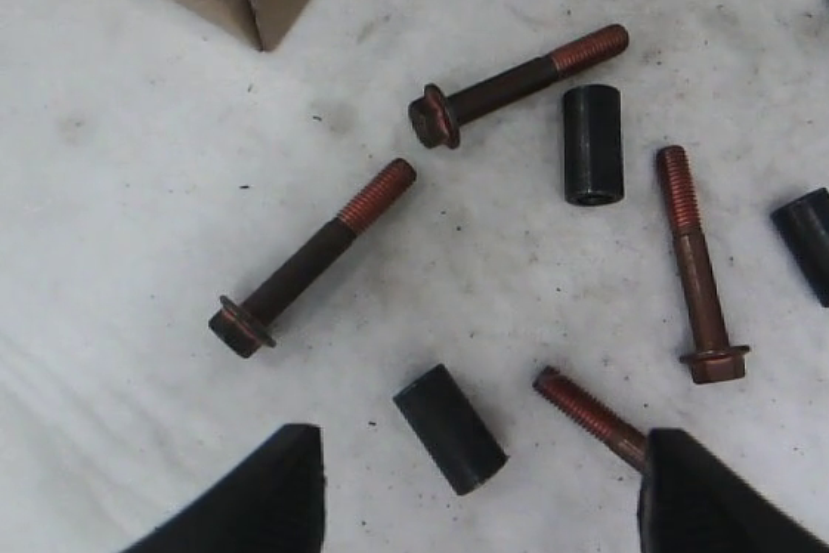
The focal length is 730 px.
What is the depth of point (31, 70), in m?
0.22
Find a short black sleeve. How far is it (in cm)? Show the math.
Position in the image: (449, 428)
Edge pixels: (416, 378), (486, 481)
Size in the image = √((486 − 416)² + (481 − 378)²) = 125 px
Physical size ≈ 3.4 cm
Distance from the camera = focal length × physical size / size in the image = 730 × 3.4 / 125 = 19.9 cm
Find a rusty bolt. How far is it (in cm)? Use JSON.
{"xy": [588, 411], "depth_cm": 21.1}
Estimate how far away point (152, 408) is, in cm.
21.0
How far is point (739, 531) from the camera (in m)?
0.09
